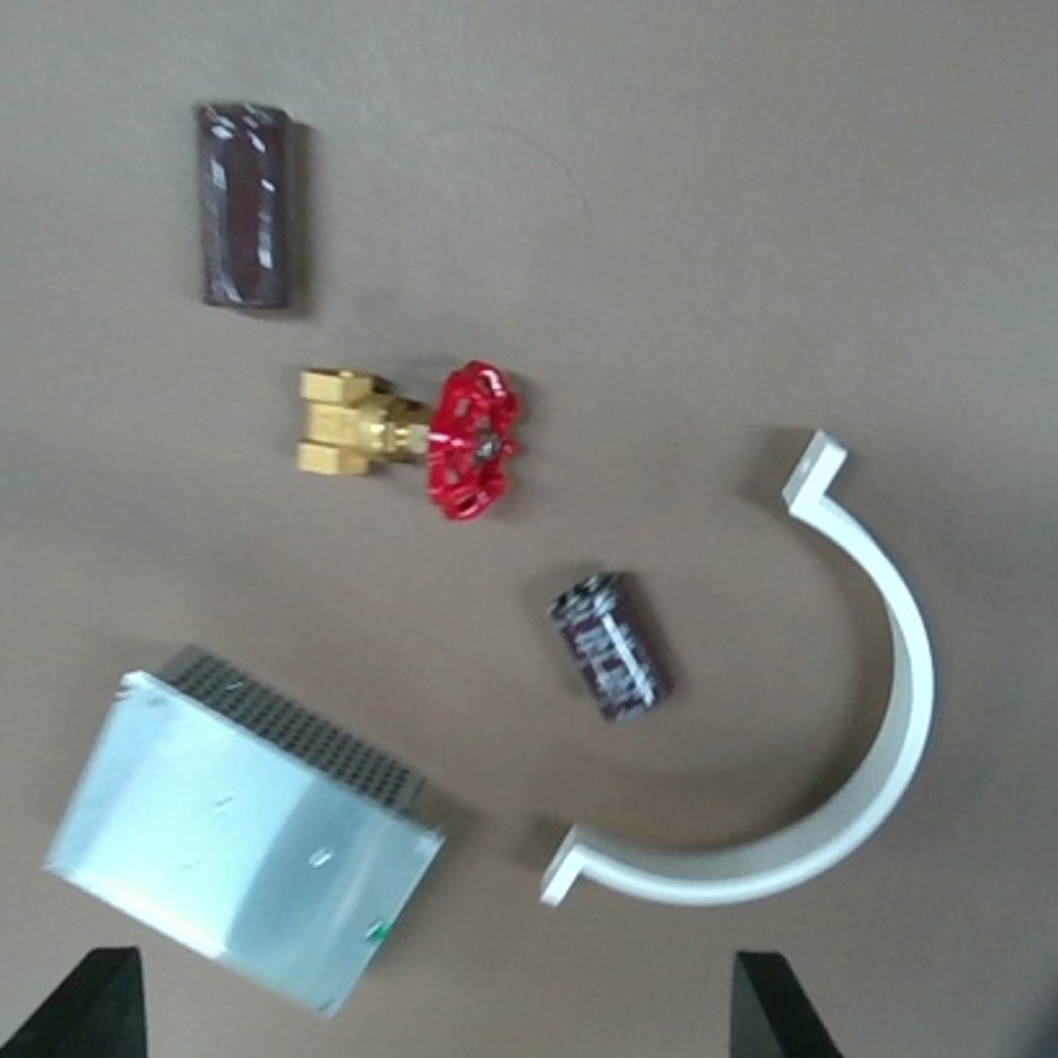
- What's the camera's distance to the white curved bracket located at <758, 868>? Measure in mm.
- 375 millimeters
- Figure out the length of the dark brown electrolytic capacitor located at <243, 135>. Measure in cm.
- 6.2 centimeters
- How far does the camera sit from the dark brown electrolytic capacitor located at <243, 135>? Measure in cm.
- 31.5 centimeters
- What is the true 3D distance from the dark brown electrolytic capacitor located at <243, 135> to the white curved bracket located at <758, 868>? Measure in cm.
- 31.1 centimeters
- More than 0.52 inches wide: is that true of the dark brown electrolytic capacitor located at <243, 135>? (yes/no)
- yes
